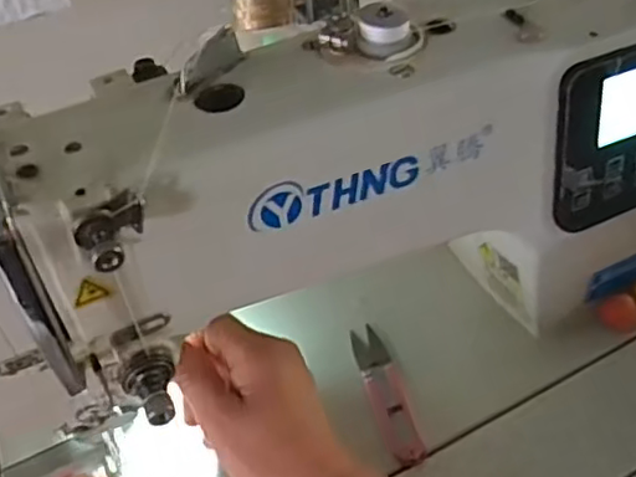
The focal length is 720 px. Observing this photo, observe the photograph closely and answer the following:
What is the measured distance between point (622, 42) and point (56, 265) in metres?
0.275

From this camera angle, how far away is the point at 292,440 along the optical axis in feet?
1.210

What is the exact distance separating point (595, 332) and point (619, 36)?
0.706 ft

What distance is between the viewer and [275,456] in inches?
14.47

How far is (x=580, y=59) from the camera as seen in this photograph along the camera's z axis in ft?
1.070

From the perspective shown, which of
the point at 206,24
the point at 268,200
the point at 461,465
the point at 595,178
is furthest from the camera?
the point at 206,24

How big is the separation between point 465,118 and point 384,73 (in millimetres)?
44

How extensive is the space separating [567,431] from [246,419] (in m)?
0.193

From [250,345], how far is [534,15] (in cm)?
22.7

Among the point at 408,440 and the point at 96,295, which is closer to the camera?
the point at 96,295

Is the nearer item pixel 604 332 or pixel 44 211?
pixel 44 211

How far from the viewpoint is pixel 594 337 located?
0.472 metres

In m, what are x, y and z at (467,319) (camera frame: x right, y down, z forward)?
(0.101, 0.054, 0.484)

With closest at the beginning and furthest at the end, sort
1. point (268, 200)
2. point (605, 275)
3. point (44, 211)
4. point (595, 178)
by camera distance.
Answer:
1. point (44, 211)
2. point (268, 200)
3. point (595, 178)
4. point (605, 275)

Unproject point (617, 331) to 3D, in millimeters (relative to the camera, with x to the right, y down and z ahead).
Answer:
(198, 60, 470)

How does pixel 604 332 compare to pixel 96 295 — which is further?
pixel 604 332

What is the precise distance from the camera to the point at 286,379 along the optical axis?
0.391 metres

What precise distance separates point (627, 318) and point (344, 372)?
0.623 ft

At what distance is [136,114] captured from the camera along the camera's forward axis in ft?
1.034

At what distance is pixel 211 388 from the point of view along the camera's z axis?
38.6cm

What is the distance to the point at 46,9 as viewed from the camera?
2.281 m

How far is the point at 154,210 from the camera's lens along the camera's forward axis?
0.294 m

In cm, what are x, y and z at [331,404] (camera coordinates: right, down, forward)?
(0.9, 10.5, 47.3)
